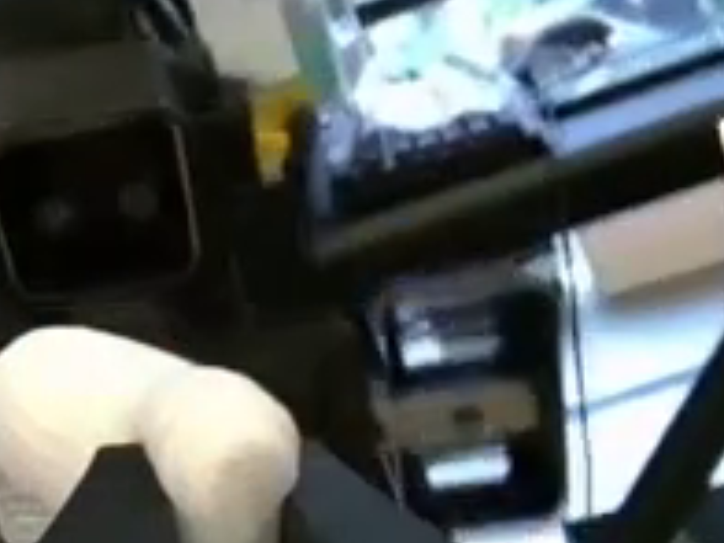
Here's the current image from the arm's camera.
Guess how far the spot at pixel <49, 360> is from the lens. Approx. 12.4 cm.
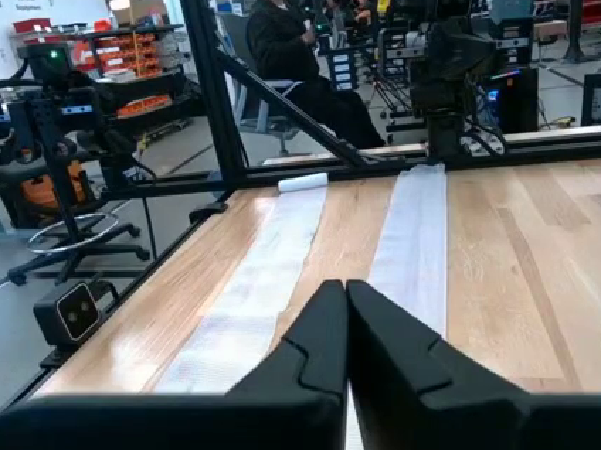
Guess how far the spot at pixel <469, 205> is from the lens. Approx. 56.4 cm.
